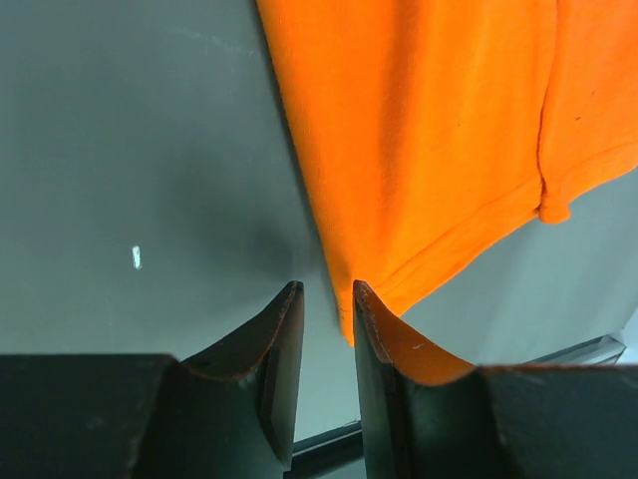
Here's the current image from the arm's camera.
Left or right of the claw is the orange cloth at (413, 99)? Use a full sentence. Relative to the gripper, the orange cloth at (413, 99) is on the right.
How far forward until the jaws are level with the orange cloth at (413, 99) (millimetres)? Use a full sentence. The axial distance from the jaws to the orange cloth at (413, 99) is 43 millimetres.
